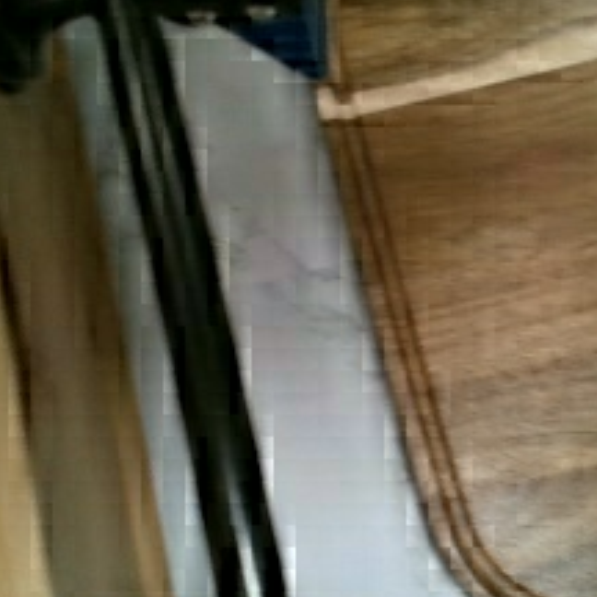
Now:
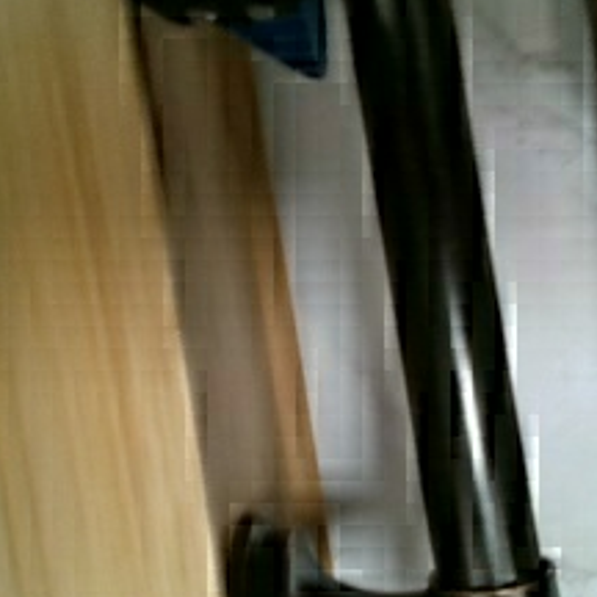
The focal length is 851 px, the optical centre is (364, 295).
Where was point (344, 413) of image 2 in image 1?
[190, 550]
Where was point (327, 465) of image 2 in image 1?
[178, 593]
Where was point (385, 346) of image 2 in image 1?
hidden
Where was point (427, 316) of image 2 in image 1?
[204, 459]
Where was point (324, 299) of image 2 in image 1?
[172, 462]
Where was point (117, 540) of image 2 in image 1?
out of view
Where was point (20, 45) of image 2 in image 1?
out of view
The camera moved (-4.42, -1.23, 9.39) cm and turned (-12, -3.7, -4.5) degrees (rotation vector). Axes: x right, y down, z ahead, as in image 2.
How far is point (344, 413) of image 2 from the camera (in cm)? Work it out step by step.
Match in image 1: (190, 550)
Lens distortion: small
Corrected for the turn = (190, 550) rotated by (12, 3.7, 4.5) degrees = (240, 352)
Disparity in x = 240 - 344 = -104 px
Pixels from centre = 240 - 364 = -124 px
Depth = (focal length * move right - pixels from centre * move ahead) / disparity = (851 * (-4.42) - (-124) * 9.39) / (-104) = (-3761.42 - (-1164.36)) / (-104) = -2597.06 / (-104) = 25.0 cm
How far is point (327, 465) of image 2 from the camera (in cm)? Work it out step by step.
Match in image 1: (178, 593)
Lens distortion: small
Corrected for the turn = (178, 593) rotated by (12, 3.7, 4.5) degrees = (228, 390)
Disparity in x = 228 - 327 = -99 px
Pixels from centre = 228 - 364 = -136 px
Depth = (focal length * move right - pixels from centre * move ahead) / disparity = (851 * (-4.42) - (-136) * 9.39) / (-99) = (-3761.42 - (-1277.04)) / (-99) = -2484.38 / (-99) = 25.1 cm
